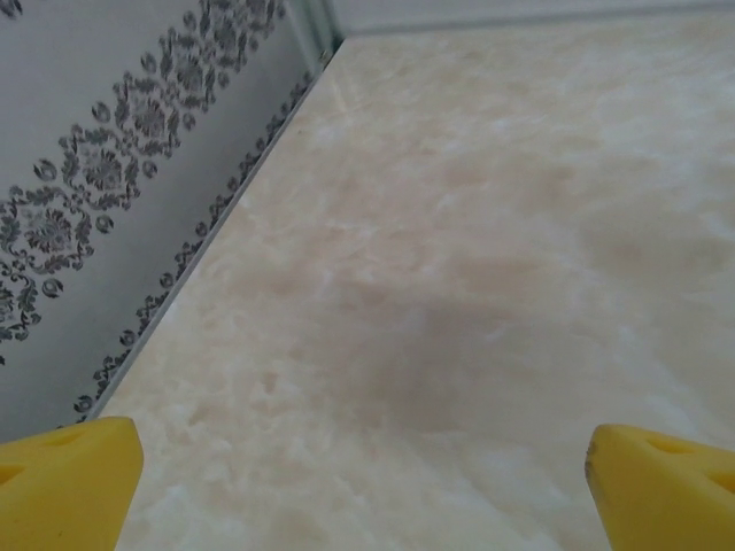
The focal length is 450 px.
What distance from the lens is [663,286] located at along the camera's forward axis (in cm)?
23.7

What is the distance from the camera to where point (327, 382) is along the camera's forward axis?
0.261 meters

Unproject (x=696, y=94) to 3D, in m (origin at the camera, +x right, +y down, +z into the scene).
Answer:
(0.230, -0.126, 0.304)

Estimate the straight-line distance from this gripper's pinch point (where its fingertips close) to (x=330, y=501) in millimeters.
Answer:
151

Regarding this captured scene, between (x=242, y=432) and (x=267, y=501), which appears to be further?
(x=242, y=432)

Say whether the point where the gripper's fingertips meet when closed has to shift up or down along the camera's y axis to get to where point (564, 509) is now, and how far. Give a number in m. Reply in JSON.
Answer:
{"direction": "down", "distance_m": 0.066}

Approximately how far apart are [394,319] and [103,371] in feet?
0.807

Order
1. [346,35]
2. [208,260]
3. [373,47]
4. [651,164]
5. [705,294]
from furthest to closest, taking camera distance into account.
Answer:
[346,35] > [373,47] > [208,260] > [651,164] > [705,294]

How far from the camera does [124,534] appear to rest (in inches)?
9.56

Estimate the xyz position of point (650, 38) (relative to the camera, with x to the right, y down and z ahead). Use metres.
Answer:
(0.227, -0.188, 0.349)

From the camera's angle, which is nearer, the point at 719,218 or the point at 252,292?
the point at 719,218

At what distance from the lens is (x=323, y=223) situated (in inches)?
13.19

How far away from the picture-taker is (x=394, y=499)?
0.709 feet

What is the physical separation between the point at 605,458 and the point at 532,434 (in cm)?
13.8

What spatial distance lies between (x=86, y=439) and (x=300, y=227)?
268 mm

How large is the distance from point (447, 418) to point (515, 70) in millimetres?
296

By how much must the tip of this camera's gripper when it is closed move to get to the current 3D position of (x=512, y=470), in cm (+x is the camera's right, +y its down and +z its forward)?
(7.0, 5.5, 11.5)

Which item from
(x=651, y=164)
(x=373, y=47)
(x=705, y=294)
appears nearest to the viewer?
(x=705, y=294)

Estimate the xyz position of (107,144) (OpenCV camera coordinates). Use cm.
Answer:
(-18.7, -10.0, 33.1)

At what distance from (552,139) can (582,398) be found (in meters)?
0.189

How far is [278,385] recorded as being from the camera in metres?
0.269

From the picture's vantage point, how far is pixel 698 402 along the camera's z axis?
0.203 meters

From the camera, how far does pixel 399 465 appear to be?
224 millimetres

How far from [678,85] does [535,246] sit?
17.0cm

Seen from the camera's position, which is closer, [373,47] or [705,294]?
[705,294]

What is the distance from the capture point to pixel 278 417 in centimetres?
25.7

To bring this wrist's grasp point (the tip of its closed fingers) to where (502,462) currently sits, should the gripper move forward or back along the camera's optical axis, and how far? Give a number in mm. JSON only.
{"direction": "forward", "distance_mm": 118}
